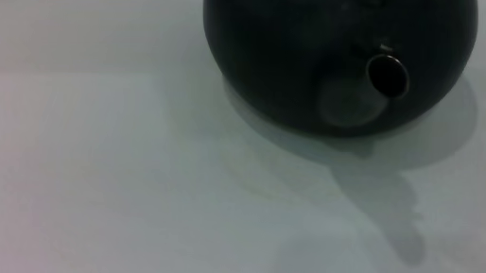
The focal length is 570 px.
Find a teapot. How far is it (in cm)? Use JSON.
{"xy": [343, 13], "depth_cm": 22.9}
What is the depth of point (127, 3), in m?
0.35
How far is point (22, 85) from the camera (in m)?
0.29
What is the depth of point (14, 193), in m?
0.24
